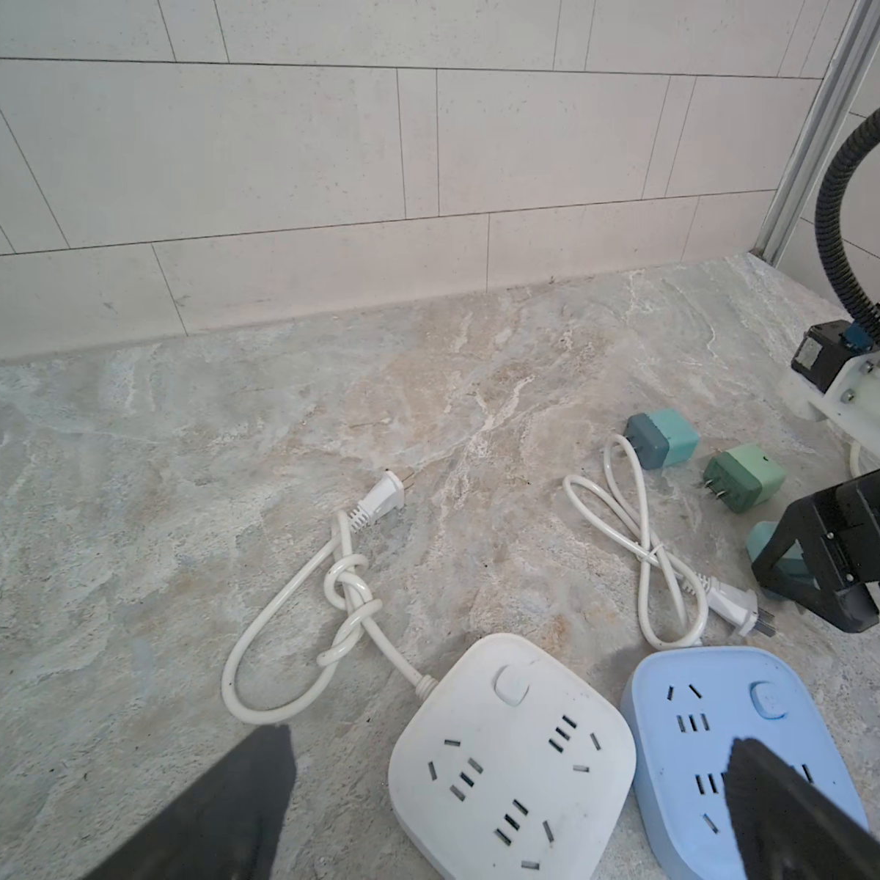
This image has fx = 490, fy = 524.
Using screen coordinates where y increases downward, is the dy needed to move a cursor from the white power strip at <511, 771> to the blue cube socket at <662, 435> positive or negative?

Negative

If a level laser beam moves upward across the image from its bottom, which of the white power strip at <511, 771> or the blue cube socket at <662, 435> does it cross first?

The white power strip

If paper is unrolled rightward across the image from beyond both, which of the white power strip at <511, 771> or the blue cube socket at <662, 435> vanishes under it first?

The white power strip

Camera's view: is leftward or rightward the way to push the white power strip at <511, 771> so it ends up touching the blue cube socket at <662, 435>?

Rightward

